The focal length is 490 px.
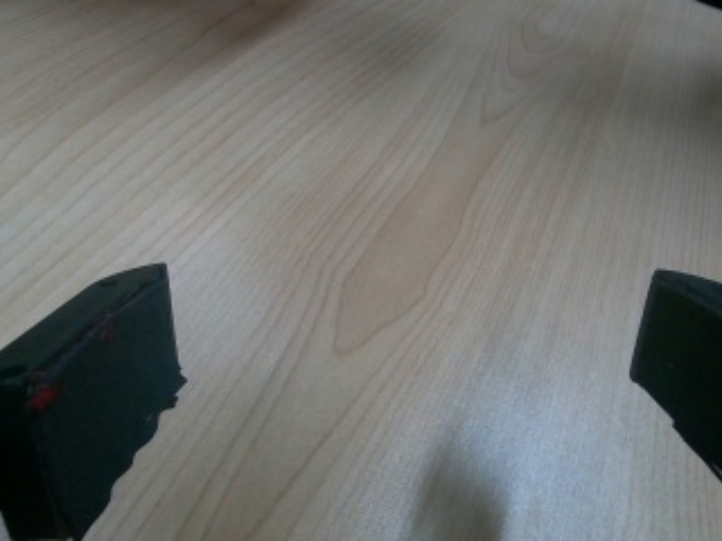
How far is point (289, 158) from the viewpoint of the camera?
0.174 m

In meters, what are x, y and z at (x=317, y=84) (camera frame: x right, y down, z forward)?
(-0.018, -0.078, 0.204)

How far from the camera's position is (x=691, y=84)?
0.859 feet

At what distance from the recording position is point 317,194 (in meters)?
0.165

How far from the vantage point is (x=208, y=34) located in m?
0.214

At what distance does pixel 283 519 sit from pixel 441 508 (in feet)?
0.117

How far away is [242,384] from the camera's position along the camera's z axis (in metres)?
0.121

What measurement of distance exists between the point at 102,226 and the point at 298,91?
0.097 metres

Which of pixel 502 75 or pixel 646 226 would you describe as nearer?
pixel 646 226

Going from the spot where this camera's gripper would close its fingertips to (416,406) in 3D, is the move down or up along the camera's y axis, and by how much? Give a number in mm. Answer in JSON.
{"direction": "down", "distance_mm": 27}

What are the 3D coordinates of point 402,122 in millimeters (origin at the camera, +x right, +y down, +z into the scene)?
(17, -60, 198)

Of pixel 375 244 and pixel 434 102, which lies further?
pixel 434 102

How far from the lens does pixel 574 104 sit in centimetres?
22.9

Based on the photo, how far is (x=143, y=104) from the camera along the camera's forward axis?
0.179 m

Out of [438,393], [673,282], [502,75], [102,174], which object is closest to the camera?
[673,282]

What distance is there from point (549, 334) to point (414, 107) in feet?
0.366

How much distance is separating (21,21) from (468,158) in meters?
0.189

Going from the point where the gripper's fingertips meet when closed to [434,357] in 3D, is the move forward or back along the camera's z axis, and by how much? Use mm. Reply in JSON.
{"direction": "forward", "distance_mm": 21}

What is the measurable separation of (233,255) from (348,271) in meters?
0.034

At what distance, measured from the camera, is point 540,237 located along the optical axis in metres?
0.171

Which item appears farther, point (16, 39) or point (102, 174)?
point (16, 39)

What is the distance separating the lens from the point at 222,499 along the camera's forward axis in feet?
0.345

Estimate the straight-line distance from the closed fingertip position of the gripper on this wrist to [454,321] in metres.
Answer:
0.036

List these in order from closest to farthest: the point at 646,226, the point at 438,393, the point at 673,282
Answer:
the point at 673,282 < the point at 438,393 < the point at 646,226

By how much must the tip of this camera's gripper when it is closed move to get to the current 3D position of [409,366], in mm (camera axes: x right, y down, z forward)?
(4, 18, 19)

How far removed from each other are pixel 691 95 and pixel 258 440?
0.903 feet

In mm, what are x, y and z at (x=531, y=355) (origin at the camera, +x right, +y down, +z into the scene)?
(49, 24, 141)
